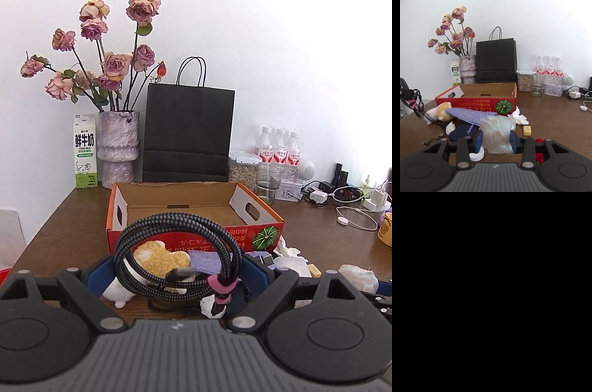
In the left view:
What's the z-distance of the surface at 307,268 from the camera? 32.9cm or so.
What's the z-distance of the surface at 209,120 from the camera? 62.0cm or so.
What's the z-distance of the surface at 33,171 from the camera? 69.2cm or so.
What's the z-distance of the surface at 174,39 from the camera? 60.4cm or so.
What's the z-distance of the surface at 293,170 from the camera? 78.2cm or so.
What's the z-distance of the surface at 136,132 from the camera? 62.1cm or so.
